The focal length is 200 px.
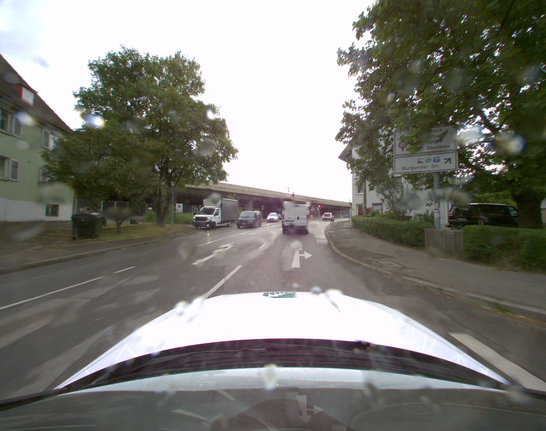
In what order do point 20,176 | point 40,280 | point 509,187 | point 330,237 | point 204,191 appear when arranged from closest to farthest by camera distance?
point 40,280 < point 509,187 < point 330,237 < point 20,176 < point 204,191

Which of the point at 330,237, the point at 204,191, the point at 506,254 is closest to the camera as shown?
the point at 506,254

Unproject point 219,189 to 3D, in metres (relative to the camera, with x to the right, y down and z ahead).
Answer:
(-11.95, -5.19, 42.48)

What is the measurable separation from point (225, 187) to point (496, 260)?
4205 cm

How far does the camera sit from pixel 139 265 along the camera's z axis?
6.26m

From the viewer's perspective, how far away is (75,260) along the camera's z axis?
7.55 metres

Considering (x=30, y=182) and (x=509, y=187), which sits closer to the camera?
(x=509, y=187)

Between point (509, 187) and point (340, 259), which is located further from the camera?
point (509, 187)

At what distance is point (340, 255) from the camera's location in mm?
7629

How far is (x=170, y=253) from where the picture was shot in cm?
836

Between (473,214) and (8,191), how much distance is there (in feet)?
94.0

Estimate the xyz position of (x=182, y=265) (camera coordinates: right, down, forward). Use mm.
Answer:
(-2938, 1578, 6393)

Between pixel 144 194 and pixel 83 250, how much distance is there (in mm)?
6910

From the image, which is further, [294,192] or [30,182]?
[294,192]

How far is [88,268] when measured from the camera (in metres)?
6.15

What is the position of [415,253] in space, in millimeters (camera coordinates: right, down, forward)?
(5092, 1409, 7492)

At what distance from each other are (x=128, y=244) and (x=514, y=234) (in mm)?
14561

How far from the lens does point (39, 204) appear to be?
15.0 metres

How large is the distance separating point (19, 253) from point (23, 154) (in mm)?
11051

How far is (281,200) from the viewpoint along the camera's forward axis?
58544mm

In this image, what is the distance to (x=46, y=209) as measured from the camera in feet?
50.7

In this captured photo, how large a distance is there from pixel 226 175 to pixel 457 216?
19105mm

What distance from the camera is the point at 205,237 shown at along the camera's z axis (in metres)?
13.8
